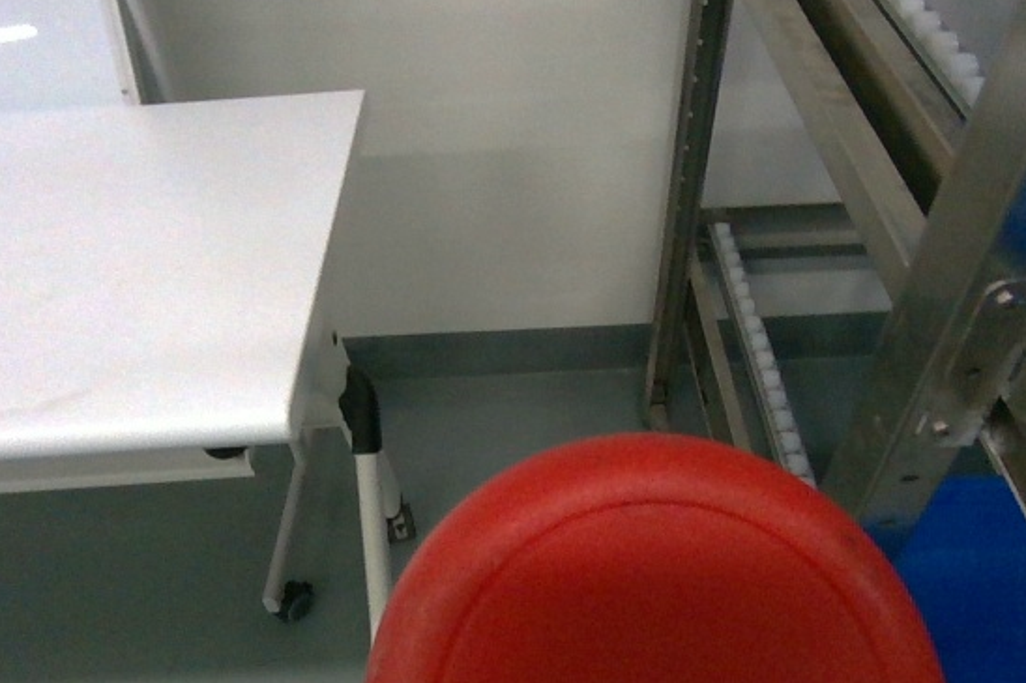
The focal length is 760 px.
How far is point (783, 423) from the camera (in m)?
1.002
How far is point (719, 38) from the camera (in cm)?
88.8
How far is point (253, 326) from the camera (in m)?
0.520
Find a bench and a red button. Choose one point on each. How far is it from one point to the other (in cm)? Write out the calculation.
Bench: pixel (111, 281), depth: about 56.3 cm
Red button: pixel (652, 642), depth: about 7.1 cm
Gap in the image plane: about 33.3 cm
Depth gap = 56.3 - 7.1 = 49.2 cm
Straight-line distance = sqrt(gap in the image plane^2 + depth gap^2) = sqrt(33.3^2 + 49.2^2) = 59.4 cm
